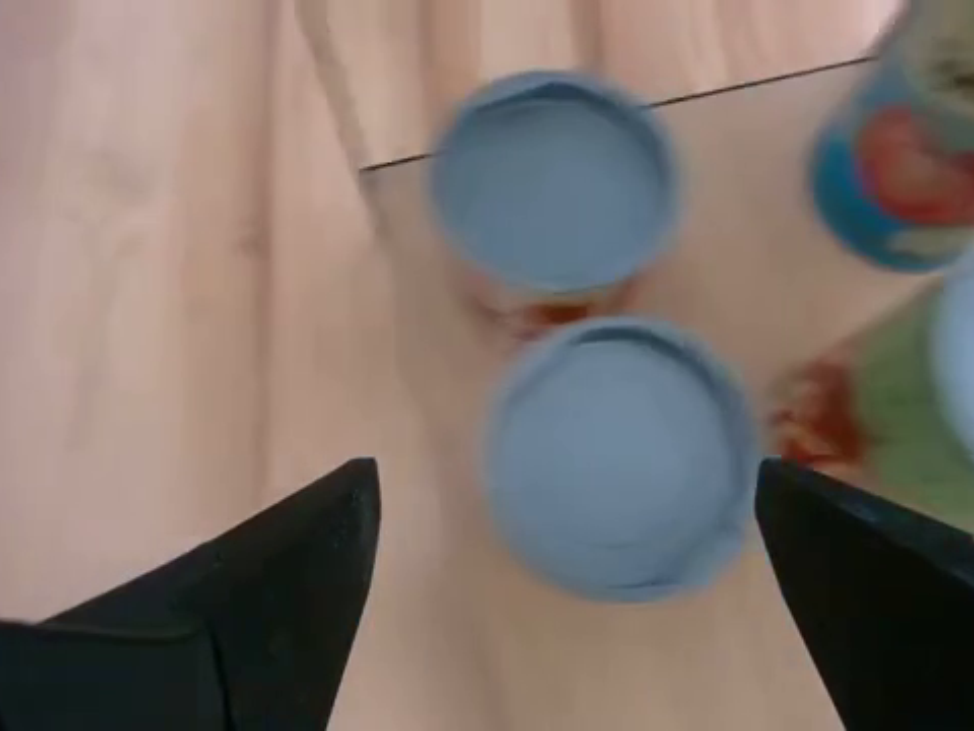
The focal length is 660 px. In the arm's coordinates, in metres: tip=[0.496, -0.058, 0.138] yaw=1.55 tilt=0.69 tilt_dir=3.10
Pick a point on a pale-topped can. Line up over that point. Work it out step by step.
Pale-topped can: at (623, 457)
Going straight down, the gripper lands at: (560, 511)
Offset right in the picture: about 0.014 m
Offset up in the picture: about 0.012 m
Picture right, in the arm's axes = (cos(yaw), sin(yaw)) = (cos(1.55), sin(1.55)) = (0.021, 1.000)
Picture up, in the arm's axes = (-sin(yaw), cos(yaw)) = (-1.000, 0.021)
Move = offset right * picture right + offset up * picture up = 0.014 * (0.021, 1.000) + 0.012 * (-1.000, 0.021) = (-0.012, 0.014) m
Target = tip + move = (0.496, -0.058) + (-0.012, 0.014) = (0.484, -0.044) m
Distance to move = sqrt((-0.012)^2 + 0.014^2) = 0.018 m
Lined up before moving (within 0.02 m)? 0.018 < 0.02, so yes
